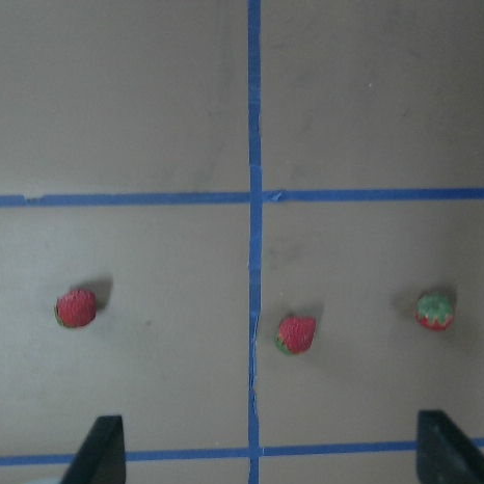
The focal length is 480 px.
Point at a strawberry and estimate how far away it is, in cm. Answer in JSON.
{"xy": [76, 306], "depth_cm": 38.4}
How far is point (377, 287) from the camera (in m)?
0.42
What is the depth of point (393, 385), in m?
0.45
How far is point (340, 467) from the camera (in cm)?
45.9
